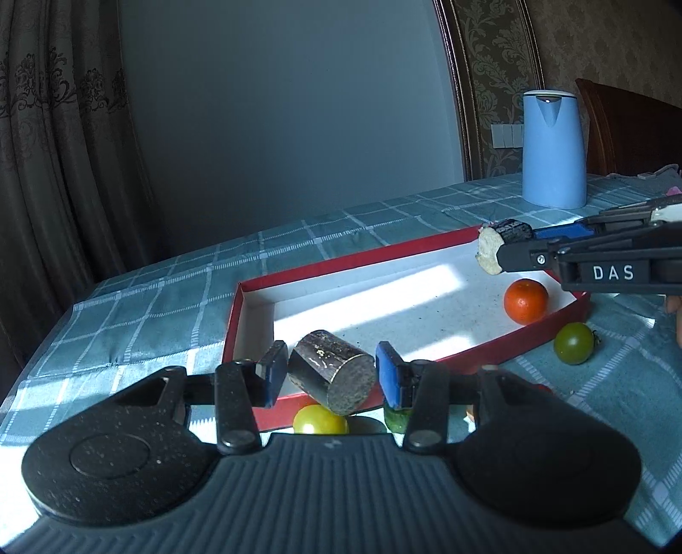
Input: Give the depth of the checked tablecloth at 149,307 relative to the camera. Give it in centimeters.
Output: 40.5
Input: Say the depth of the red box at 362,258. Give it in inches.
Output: 14.3
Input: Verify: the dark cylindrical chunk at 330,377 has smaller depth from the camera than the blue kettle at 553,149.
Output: yep
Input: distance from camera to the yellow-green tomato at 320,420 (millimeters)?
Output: 169
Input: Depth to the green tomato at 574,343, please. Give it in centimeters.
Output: 17.8
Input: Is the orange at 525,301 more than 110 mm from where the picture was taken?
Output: yep
